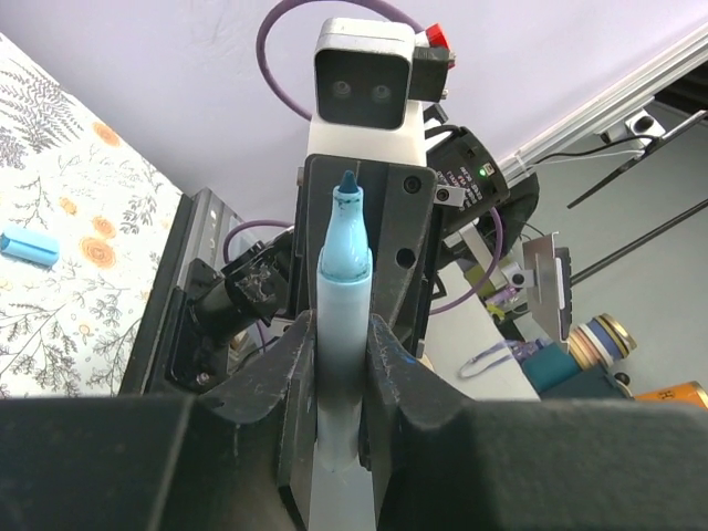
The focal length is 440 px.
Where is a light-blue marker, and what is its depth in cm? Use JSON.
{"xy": [345, 266], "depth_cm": 10.6}
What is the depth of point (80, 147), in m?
0.496
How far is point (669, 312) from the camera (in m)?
2.357
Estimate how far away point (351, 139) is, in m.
0.201
